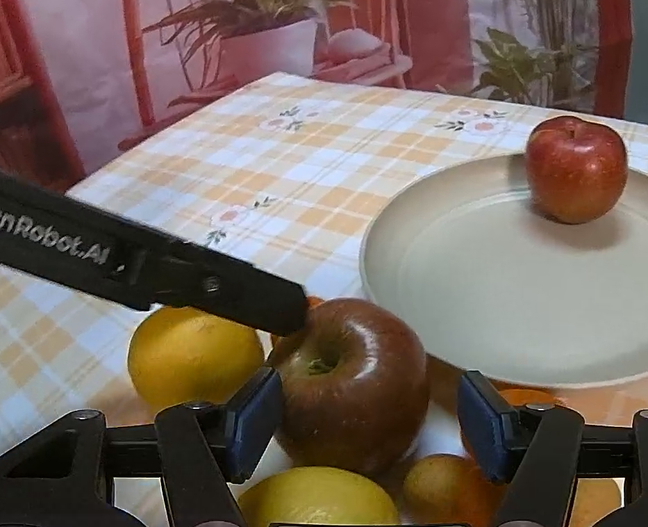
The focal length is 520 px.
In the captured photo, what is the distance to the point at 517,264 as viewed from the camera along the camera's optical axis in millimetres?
271

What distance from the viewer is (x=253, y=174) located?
17.04 inches

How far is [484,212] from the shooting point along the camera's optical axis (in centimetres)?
31.2

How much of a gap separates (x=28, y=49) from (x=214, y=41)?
0.27m

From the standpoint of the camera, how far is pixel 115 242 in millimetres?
114

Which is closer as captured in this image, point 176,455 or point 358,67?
point 176,455

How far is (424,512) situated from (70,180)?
72.2 centimetres

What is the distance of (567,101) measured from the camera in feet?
2.92

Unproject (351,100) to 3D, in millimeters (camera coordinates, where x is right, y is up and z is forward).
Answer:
(28, 177, 545)

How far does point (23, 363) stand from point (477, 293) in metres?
0.28

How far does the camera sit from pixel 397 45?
2.510 ft

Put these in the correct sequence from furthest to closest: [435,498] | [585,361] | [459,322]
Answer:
[459,322]
[585,361]
[435,498]

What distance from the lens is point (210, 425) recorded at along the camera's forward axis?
0.331 feet

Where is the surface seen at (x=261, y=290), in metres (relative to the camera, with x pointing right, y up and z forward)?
(-0.019, -0.008, 0.158)

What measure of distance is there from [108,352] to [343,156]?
24.7cm

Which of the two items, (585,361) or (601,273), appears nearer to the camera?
(585,361)

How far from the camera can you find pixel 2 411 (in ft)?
0.86

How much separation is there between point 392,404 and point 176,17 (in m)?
0.67

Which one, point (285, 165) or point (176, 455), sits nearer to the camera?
point (176, 455)

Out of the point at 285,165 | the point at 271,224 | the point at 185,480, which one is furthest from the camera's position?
the point at 285,165

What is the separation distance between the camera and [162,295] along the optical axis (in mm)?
129

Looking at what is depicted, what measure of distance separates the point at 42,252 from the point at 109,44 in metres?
0.65

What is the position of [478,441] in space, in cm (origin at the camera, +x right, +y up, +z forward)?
(3.4, -4.0, 10.8)
